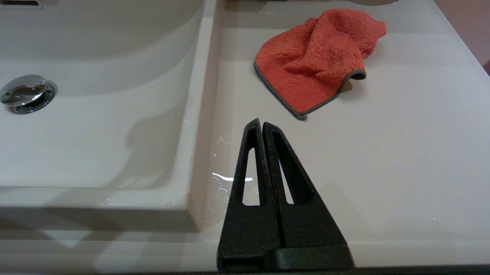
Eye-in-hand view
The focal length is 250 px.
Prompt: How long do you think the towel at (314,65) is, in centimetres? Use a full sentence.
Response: The longest visible dimension of the towel at (314,65) is 17 cm.

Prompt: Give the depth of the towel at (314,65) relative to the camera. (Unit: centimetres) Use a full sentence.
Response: The z-distance from the camera to the towel at (314,65) is 31 cm.

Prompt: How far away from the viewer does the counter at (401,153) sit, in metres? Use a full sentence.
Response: Along the camera's viewing axis, the counter at (401,153) is 0.27 m out.

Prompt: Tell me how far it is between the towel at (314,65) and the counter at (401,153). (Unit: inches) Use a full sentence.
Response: The direct distance between the towel at (314,65) and the counter at (401,153) works out to 6 in.

